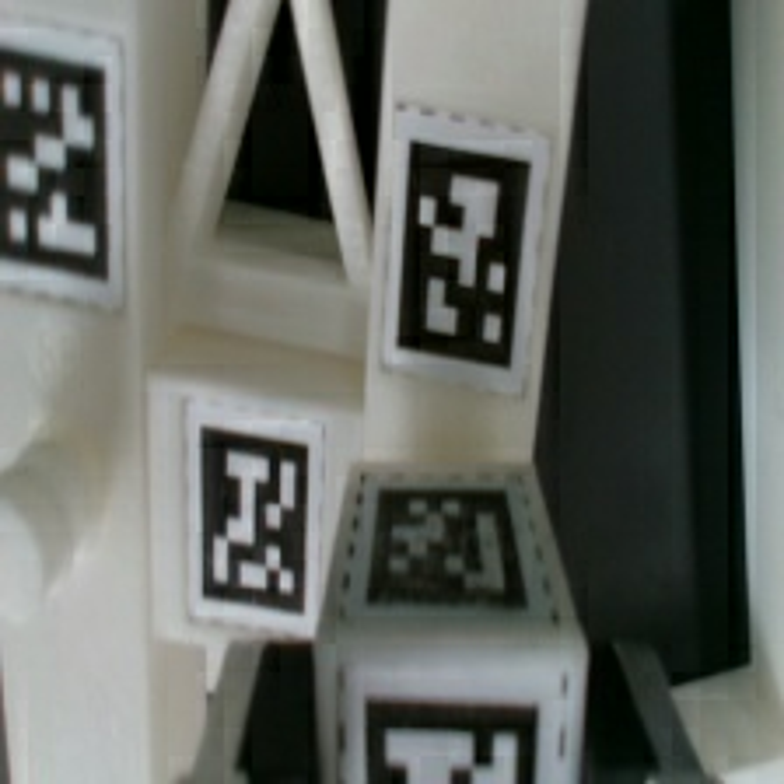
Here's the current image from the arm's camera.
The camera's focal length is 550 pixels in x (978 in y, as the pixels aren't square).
Across, is the square tag at (x=470, y=194) bigger than 5.2 centimetres? Answer in JSON.
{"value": false}
Let me know the depth of the square tag at (x=470, y=194). Measure in cm. Answer in JSON.
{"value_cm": 9.5}
